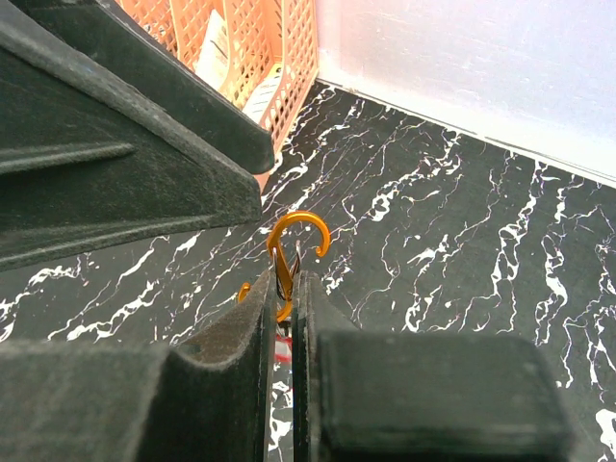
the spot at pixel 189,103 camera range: 13.0 cm
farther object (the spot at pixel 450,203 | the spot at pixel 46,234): The spot at pixel 450,203
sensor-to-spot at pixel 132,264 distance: 47.7 cm
